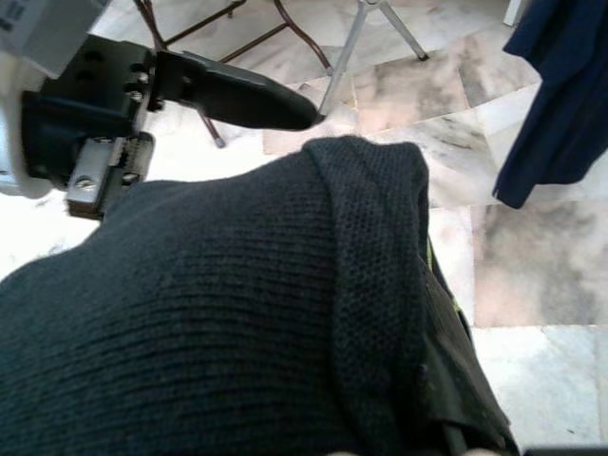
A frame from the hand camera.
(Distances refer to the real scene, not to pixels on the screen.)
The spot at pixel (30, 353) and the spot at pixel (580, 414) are 904 millimetres apart.
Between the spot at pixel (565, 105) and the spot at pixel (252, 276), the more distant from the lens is the spot at pixel (565, 105).
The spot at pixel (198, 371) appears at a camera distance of 62 millimetres.
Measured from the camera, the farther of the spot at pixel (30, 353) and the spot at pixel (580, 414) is the spot at pixel (580, 414).
